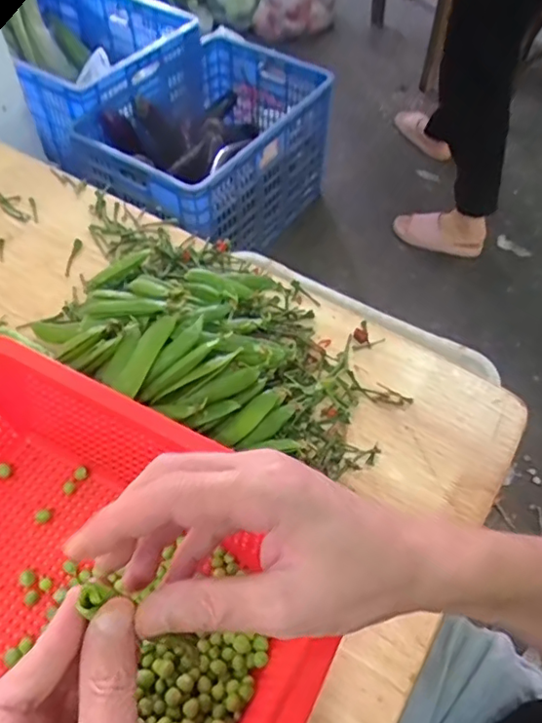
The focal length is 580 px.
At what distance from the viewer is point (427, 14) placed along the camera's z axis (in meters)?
2.308

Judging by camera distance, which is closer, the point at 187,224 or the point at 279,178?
the point at 187,224

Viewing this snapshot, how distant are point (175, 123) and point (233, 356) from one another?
4.696 feet

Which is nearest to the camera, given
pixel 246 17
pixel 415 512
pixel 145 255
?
pixel 415 512

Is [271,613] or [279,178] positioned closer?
[271,613]

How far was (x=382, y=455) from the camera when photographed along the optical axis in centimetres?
44.7

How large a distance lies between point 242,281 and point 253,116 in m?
1.458

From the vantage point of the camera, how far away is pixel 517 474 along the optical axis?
1.256 m

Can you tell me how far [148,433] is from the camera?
367 millimetres

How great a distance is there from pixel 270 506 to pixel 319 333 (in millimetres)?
292

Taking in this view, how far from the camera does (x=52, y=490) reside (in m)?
0.420

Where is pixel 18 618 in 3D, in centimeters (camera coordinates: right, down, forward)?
(-16.3, 16.5, 37.2)

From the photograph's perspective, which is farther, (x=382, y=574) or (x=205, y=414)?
(x=205, y=414)

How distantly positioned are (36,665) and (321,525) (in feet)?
0.402

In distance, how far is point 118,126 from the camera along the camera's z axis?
1465 mm

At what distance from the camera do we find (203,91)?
1.710m

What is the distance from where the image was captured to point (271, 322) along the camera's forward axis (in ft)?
1.661

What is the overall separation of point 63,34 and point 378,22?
1309mm

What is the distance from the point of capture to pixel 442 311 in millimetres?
1554

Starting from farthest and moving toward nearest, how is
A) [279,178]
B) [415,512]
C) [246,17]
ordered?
[246,17], [279,178], [415,512]

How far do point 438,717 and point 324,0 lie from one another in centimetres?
272.0

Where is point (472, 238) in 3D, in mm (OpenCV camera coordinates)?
(563, -345, 1614)

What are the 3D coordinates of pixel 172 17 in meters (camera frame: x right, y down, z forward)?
(-0.288, -1.003, 1.682)
